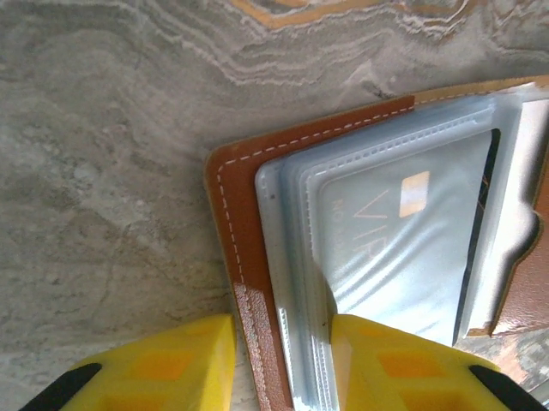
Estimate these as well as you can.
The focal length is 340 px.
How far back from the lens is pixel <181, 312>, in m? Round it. 0.09 m.
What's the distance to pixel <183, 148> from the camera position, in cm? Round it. 7 cm.
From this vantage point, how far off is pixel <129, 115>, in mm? 63 mm.
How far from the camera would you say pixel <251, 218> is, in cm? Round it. 8 cm.
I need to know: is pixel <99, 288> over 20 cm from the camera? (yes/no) No.
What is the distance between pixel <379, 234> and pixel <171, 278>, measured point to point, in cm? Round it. 5 cm.
